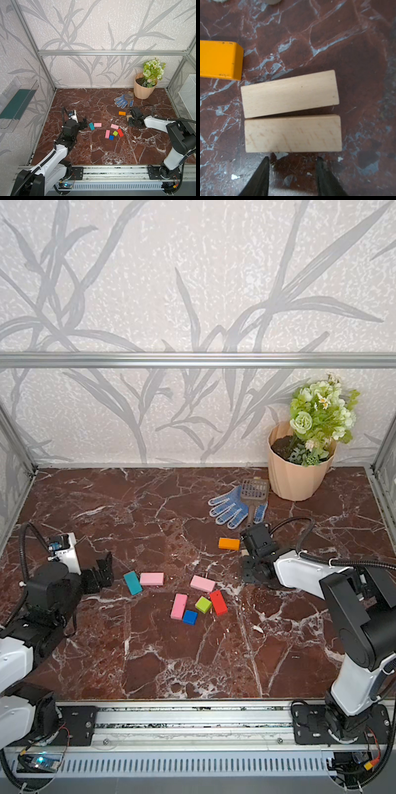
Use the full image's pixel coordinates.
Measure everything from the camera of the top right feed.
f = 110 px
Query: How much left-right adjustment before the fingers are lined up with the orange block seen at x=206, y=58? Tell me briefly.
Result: Maybe 7.0cm to the left.
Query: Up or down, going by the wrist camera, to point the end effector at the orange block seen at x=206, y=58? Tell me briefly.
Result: Up, in the image.
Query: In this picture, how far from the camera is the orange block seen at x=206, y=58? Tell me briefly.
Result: Estimated at 9.4cm.
